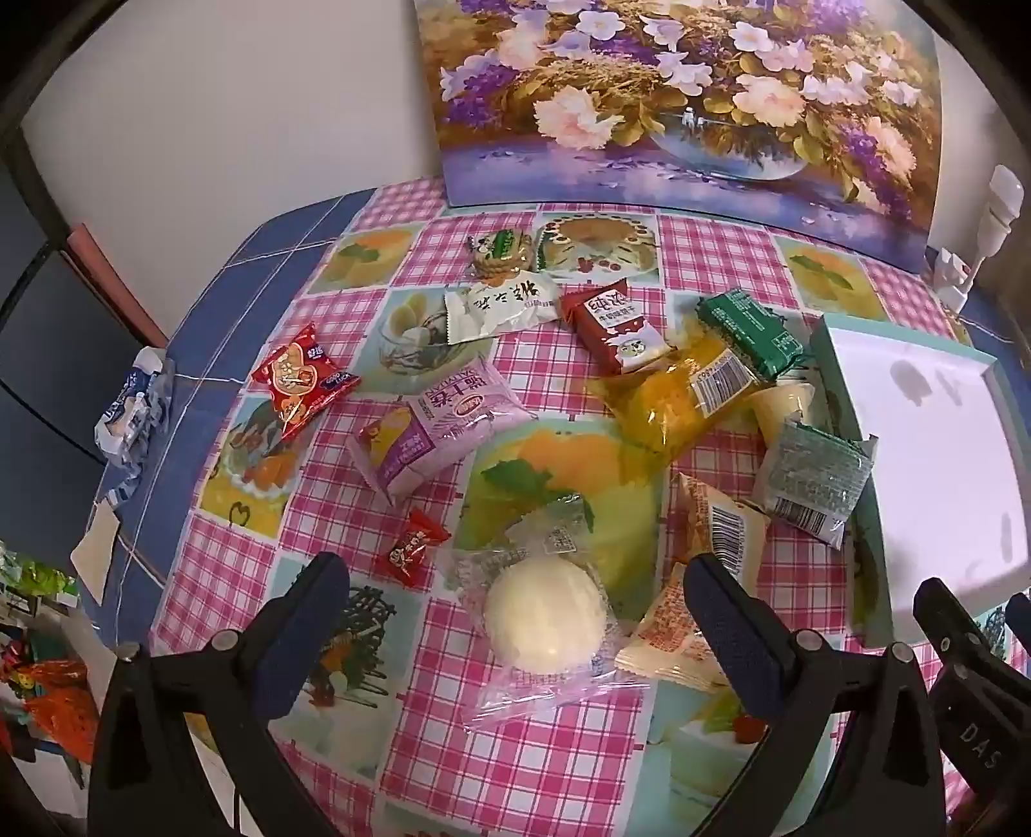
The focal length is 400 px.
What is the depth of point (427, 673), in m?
0.18
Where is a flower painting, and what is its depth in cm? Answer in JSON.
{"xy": [725, 134], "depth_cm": 25.4}
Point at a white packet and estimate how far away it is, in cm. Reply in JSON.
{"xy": [531, 591], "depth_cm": 16.2}
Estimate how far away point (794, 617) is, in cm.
15.9
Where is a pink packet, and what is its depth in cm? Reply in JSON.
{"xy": [435, 428], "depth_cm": 21.2}
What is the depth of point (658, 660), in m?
0.14
